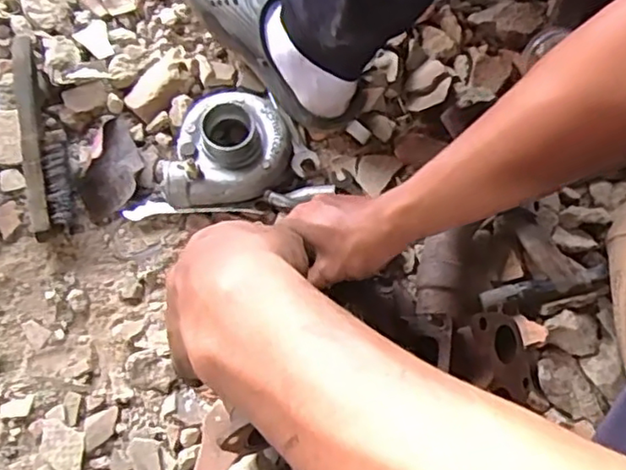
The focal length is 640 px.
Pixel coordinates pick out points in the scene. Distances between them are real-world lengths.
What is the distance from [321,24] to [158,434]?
43.7 cm

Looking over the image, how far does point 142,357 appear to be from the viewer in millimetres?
649

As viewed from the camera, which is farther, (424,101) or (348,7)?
(424,101)

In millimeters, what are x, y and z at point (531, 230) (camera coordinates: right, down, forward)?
(221, -5, 643)

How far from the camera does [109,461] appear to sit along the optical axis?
2.057 ft

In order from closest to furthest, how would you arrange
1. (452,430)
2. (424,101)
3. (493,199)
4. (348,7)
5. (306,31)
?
(452,430) < (493,199) < (348,7) < (306,31) < (424,101)

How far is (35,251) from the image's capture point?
2.259 feet

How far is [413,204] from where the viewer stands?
0.478m

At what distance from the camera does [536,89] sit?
0.411 metres

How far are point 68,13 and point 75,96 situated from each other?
12.8cm

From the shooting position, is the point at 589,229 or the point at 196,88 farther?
the point at 196,88

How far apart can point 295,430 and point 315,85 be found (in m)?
0.514

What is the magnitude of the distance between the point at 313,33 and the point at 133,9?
28.0cm

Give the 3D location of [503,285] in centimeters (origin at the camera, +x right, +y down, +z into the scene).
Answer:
(19.9, 5.3, 66.4)

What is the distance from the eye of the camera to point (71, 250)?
0.697 metres

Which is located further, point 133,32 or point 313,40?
point 133,32

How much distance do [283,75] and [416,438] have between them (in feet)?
1.851

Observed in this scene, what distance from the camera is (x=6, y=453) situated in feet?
2.048

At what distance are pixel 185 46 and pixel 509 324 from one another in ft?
1.643

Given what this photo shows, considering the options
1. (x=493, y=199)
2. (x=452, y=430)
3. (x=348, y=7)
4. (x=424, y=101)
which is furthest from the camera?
(x=424, y=101)

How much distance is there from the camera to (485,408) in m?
0.194

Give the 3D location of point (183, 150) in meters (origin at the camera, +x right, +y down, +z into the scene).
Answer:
(-0.143, -0.093, 0.702)

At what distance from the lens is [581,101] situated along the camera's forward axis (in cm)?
38.9
